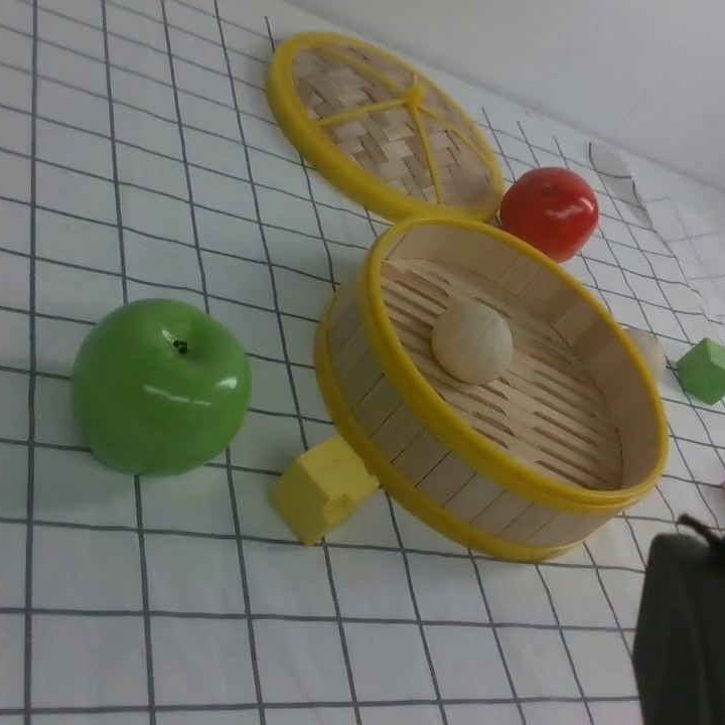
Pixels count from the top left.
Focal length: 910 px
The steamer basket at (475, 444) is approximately 8 inches in width.
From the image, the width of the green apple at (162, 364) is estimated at 3 inches.
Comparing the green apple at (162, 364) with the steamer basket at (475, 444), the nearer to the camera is the green apple.
